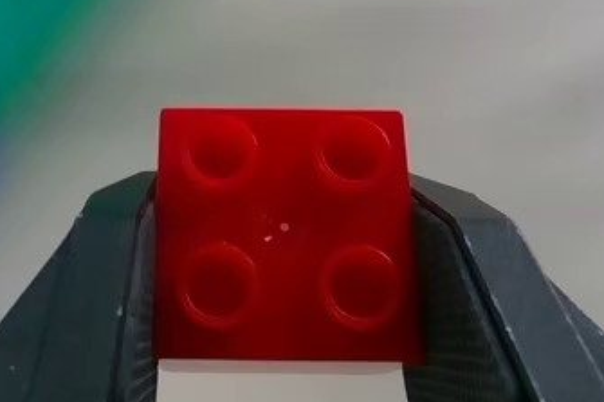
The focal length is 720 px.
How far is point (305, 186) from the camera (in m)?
0.09
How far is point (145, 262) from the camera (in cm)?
8.1
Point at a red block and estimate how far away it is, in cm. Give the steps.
Position in the image: (285, 235)
Edges: (288, 361), (291, 109)
Size in the image = √((291 − 288)² + (361 − 109)²) = 252 px
Physical size ≈ 3.1 cm
Depth = focal length × physical size ÷ size in the image = 720 × 3.1 ÷ 252 = 8.9 cm
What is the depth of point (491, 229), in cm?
7.7
